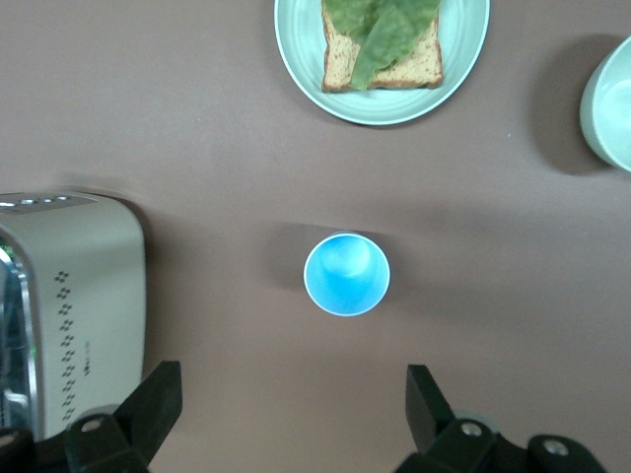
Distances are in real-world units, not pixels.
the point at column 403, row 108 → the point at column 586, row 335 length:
12.9 inches
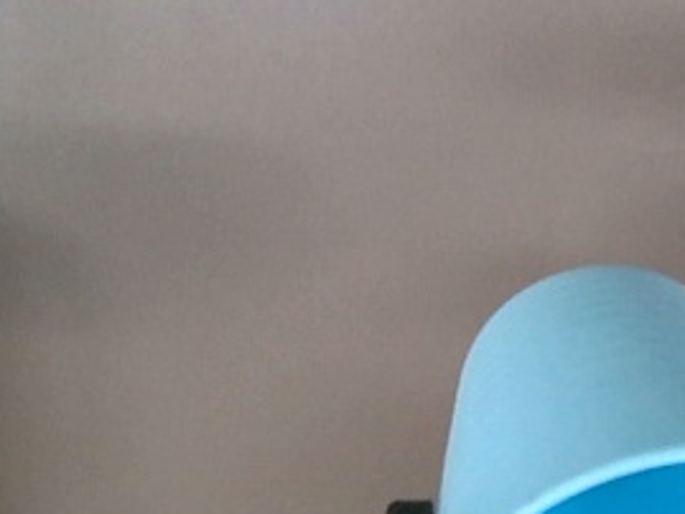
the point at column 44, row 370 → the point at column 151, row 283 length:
2.4 inches
